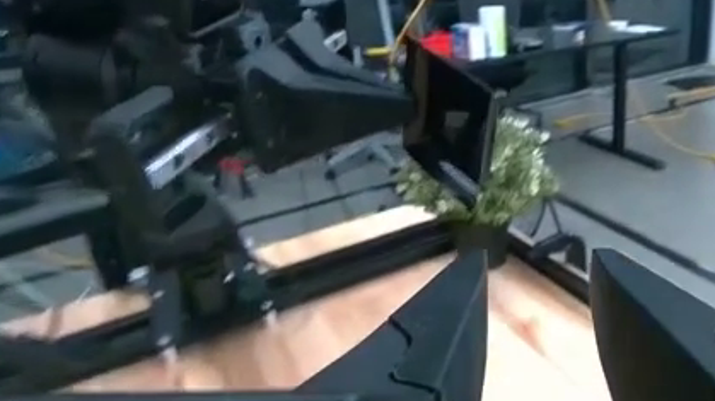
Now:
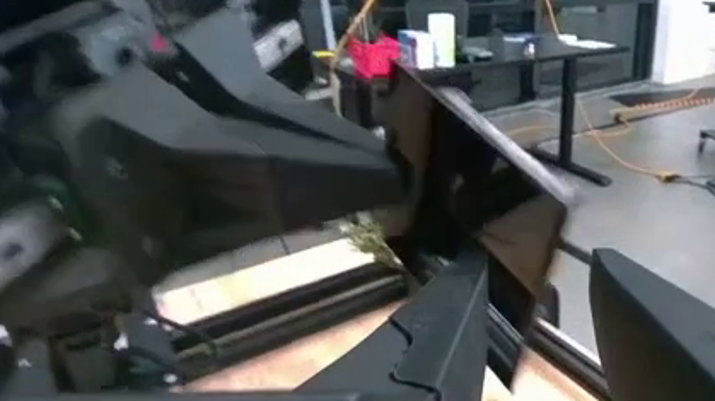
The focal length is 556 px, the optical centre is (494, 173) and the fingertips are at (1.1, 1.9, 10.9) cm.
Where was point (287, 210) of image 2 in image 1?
[347, 127]
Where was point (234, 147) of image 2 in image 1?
[321, 87]
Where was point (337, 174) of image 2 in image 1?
[376, 103]
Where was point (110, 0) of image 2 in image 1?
[246, 13]
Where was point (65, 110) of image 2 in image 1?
[243, 65]
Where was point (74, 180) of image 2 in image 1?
[240, 101]
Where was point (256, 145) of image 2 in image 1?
[333, 87]
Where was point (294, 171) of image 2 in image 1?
[353, 101]
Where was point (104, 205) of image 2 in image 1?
[251, 118]
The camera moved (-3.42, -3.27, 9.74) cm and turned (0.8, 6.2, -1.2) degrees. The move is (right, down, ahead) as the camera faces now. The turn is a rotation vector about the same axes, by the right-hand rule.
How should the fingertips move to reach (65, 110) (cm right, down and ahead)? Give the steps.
Match in image 1: (243, 65)
Lens distortion: small
With the camera's turn undone = (243, 65) rotated by (-0.8, -6.2, 1.2) degrees = (170, 61)
Parallax in x = 170 - 65 = 105 px
Pixels from centre = 170 - 494 = -324 px
Depth = (focal length * move right - pixels from centre * move ahead) / parallax = (556 * (-3.42) - (-324) * 9.74) / 105 = (-1901.52 - (-3155.76)) / 105 = 1254.24 / 105 = 11.9 cm
Right of the camera = (x - centre x) * depth / focal length = (65 - 494) * 11.9 / 556 = -9.2 cm
Down from the camera = (y - centre y) * depth / focal length = (110 - 173) * 11.9 / 556 = -1.3 cm
Offset = (right, down, depth) - fingertips = (-9.2, -1.3, 11.9) - (1.1, 1.9, 10.9) = (-10.3, -3.2, 1.0) cm
Between the fingers? no
